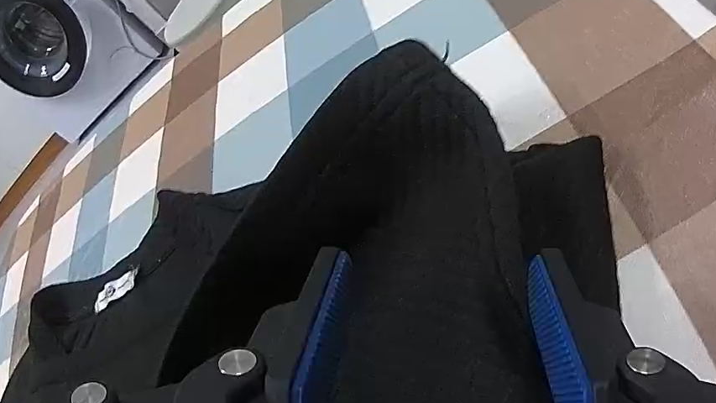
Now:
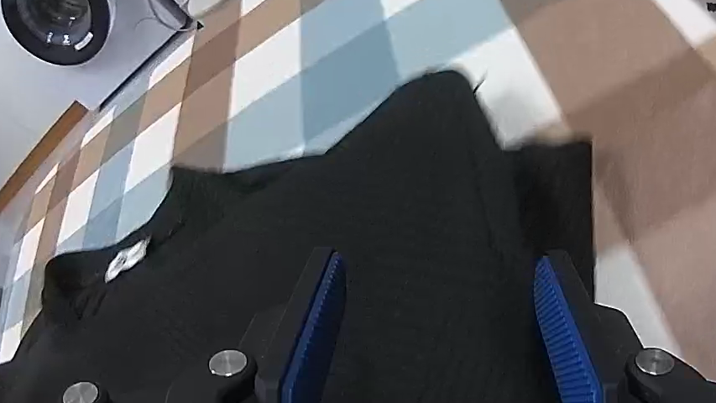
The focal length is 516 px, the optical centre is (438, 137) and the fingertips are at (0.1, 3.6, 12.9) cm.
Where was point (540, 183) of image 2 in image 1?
[552, 185]
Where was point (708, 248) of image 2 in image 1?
out of view
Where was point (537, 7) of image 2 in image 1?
[531, 11]
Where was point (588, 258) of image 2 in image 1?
[610, 258]
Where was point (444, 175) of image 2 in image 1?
[451, 183]
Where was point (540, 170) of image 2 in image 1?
[554, 171]
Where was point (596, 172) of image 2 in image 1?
[608, 171]
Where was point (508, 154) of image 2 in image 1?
[514, 155]
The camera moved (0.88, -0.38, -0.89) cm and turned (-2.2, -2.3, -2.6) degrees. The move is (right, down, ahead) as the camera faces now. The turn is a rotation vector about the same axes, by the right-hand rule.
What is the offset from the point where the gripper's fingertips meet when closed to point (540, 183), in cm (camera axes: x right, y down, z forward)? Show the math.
In image 1: (552, 185)
Lens distortion: small
Corrected for the turn = (552, 185) rotated by (2.2, 2.3, 2.6) degrees = (572, 171)
Parallax in x = 572 - 540 = 32 px
Pixels from centre = 572 - 438 = 134 px
Depth = (focal length * move right - pixels from centre * move ahead) / parallax = (516 * 0.88 - 134 * (-0.89)) / 32 = (454.08 - (-119.26)) / 32 = 573.34 / 32 = 17.9 cm
Right of the camera = (x - centre x) * depth / focal length = (540 - 438) * 17.9 / 516 = 3.5 cm
Down from the camera = (y - centre y) * depth / focal length = (183 - 137) * 17.9 / 516 = 1.6 cm
Offset = (right, down, depth) - fingertips = (3.5, 1.6, 17.9) - (0.1, 3.6, 12.9) = (3.4, -2.0, 5.0) cm
Would the fingertips close on that exact spot? no
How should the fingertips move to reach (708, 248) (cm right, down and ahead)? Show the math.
In image 1: out of view, so can't triangulate
Estimated depth ≈ 15.1 cm
Right of the camera ≈ 8.9 cm
Down from the camera ≈ 3.7 cm
Offset = (right, down, depth) - fingertips = (8.9, 3.7, 15.1) - (0.1, 3.6, 12.9) = (8.8, 0.1, 2.2) cm
Would the fingertips close on that exact spot? no
